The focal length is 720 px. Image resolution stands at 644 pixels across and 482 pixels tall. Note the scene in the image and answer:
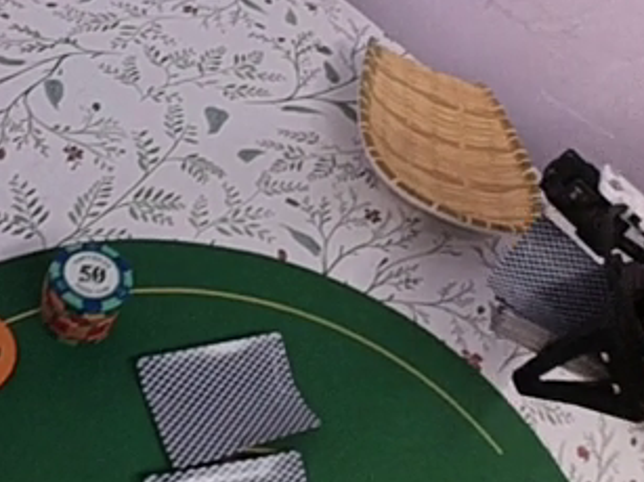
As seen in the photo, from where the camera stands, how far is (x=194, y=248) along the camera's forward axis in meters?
0.419

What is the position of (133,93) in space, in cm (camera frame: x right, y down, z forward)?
(-13.3, -10.6, 48.9)

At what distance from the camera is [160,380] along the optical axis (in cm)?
35.1

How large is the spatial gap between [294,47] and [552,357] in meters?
0.370

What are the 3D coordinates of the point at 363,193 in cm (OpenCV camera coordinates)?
(3.1, -3.5, 52.4)

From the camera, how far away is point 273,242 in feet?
1.495

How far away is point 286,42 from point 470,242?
0.240m

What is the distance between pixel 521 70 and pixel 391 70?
17.4cm

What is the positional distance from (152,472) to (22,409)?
6.9 centimetres

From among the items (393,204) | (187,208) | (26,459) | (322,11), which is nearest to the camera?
(26,459)

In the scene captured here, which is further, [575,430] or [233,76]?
[233,76]

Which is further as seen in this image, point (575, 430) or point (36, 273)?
point (575, 430)

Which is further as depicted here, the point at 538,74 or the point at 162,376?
the point at 538,74

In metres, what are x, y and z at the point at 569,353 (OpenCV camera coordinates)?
(0.133, 0.060, 0.365)

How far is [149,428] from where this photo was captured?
33.5 centimetres

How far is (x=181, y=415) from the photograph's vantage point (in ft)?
1.134

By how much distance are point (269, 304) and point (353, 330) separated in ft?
0.180

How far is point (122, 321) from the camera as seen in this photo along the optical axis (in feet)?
1.202

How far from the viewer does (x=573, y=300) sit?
396mm

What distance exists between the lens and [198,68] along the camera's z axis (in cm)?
54.1

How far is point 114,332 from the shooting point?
36.0 cm

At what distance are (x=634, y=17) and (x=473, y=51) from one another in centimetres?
18.0

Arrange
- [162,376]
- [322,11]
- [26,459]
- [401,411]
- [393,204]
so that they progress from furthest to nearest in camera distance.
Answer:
[322,11]
[393,204]
[401,411]
[162,376]
[26,459]
